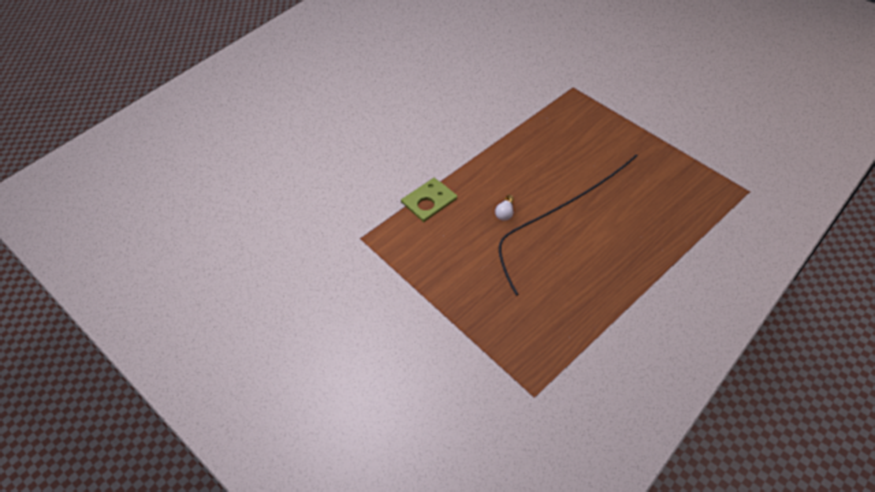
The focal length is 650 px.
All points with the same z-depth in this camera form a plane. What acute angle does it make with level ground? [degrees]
37°
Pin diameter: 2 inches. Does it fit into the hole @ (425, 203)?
nope
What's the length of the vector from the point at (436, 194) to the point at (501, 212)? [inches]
4 inches
